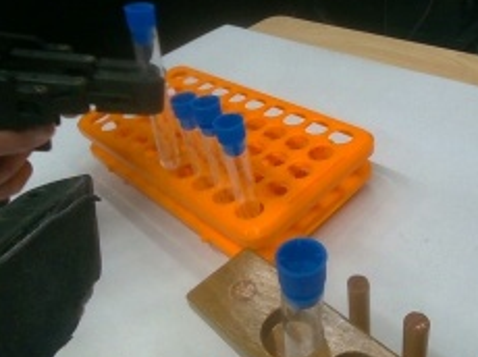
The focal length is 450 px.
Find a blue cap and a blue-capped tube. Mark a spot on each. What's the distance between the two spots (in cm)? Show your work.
Blue cap: at (300, 256), depth ≈ 14.3 cm
Blue-capped tube: at (231, 121), depth ≈ 23.5 cm
Offset in the image plane ≈ 6.0 cm
Depth offset = 23.5 − 14.3 = 9.2 cm
Straight-line distance = √(offset in the image plane² + depth offset²) = √(6.0² + 9.2²) = 11.0 cm
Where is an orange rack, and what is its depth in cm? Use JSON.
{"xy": [310, 152], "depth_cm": 31.4}
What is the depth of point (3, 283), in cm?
6.0
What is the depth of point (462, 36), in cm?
168.7
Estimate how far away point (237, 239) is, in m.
0.270
